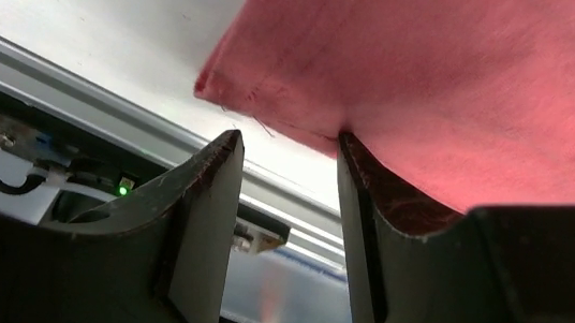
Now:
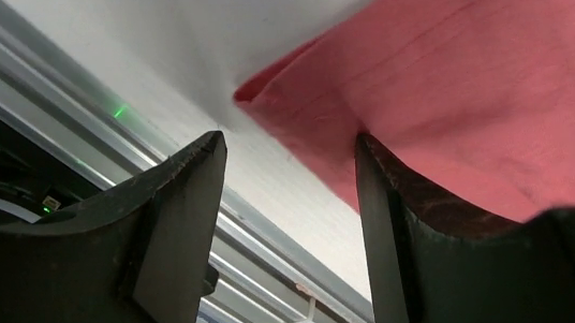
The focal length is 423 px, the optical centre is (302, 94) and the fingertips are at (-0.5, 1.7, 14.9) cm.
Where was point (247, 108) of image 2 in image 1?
[205, 98]
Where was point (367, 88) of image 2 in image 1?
[306, 61]
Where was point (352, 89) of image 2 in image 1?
[291, 65]
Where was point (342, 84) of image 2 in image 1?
[279, 61]
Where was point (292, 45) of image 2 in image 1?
[220, 32]
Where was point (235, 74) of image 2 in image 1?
[193, 64]
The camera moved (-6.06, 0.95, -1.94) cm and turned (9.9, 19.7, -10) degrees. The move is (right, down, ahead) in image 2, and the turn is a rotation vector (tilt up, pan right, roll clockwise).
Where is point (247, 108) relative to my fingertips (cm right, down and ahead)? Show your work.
Same point in image 1: (205, 98)
Lens distortion: small
With the camera's turn undone = (205, 98) rotated by (-9.9, -19.7, 10) degrees = (23, 145)
Parallax in x = 23 - 247 = -224 px
Pixels from centre = 23 - 302 = -279 px
Depth = (focal length × move right - pixels from centre × move ahead) / parallax = (423 × (-6.06) - (-279) × (-1.94)) / (-224) = (-2563.38 - 541.26) / (-224) = -3104.64 / (-224) = 13.9 cm
Right of the camera = (x - centre x) × depth / focal length = (247 - 302) × 13.9 / 423 = -1.8 cm
Down from the camera = (y - centre y) × depth / focal length = (108 - 94) × 13.9 / 423 = 0.5 cm
From the fingertips = (right, down, depth) - fingertips = (-1.8, 0.5, 13.9) - (-0.5, 1.7, 14.9) = (-1.3, -1.2, -1.0) cm
Is that point where the fingertips would close? maybe
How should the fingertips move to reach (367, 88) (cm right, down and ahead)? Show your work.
Same point in image 1: (306, 61)
Lens distortion: small
With the camera's turn undone = (306, 61) rotated by (-9.9, -19.7, 10) degrees = (155, 123)
Parallax in x = 155 - 367 = -212 px
Pixels from centre = 155 - 302 = -147 px
Depth = (focal length × move right - pixels from centre × move ahead) / parallax = (423 × (-6.06) - (-147) × (-1.94)) / (-212) = (-2563.38 - 285.18) / (-212) = -2848.56 / (-212) = 13.4 cm
Right of the camera = (x - centre x) × depth / focal length = (367 - 302) × 13.4 / 423 = 2.1 cm
Down from the camera = (y - centre y) × depth / focal length = (88 - 94) × 13.4 / 423 = -0.2 cm
From the fingertips = (right, down, depth) - fingertips = (2.1, -0.2, 13.4) - (-0.5, 1.7, 14.9) = (2.6, -1.9, -1.5) cm
Is that point where the fingertips would close? no
